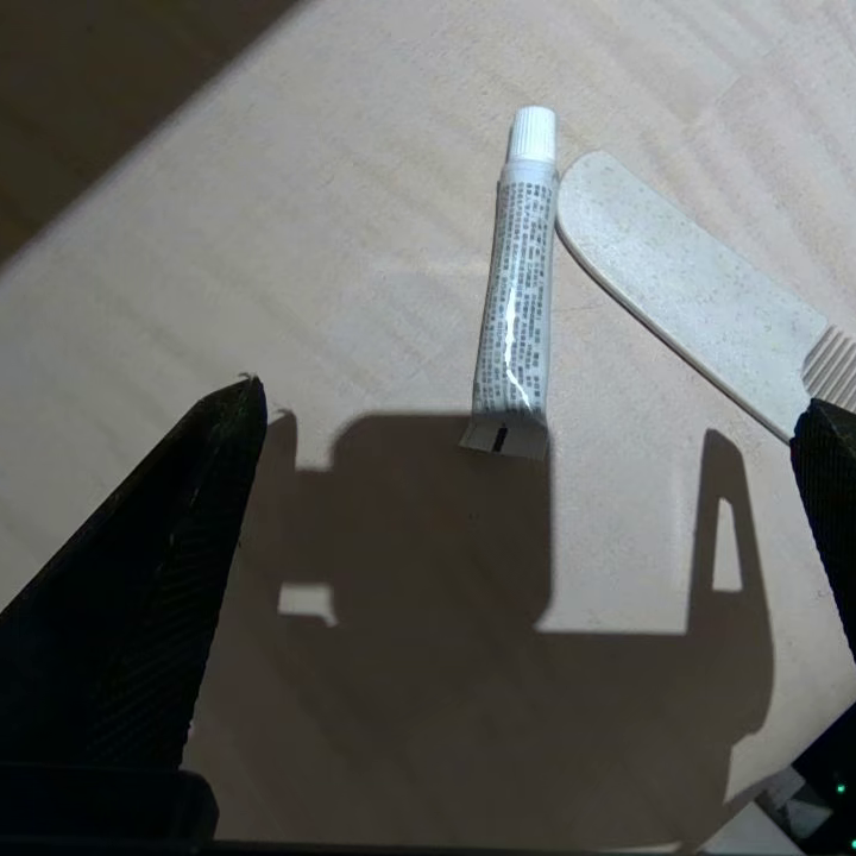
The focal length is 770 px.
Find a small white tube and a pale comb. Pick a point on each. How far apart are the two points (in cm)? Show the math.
Small white tube: pixel (514, 287), depth ≈ 15.3 cm
Pale comb: pixel (848, 381), depth ≈ 16.3 cm
Gap in the image plane ≈ 7.4 cm
Depth gap = 16.3 - 15.3 = 1.0 cm
Total distance = √(gap in the image plane² + depth gap²) = √(7.4² + 1.0²) = 7.5 cm
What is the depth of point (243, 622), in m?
0.159
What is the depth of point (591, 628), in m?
0.161
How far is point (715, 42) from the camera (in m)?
0.166
